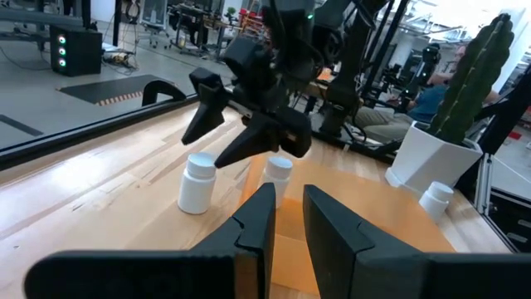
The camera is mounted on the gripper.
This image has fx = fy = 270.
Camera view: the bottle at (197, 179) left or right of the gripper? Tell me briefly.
Going by the photo, left.

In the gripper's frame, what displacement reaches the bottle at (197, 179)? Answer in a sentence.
Move the gripper 92 mm to the left, 82 mm down and 187 mm forward.

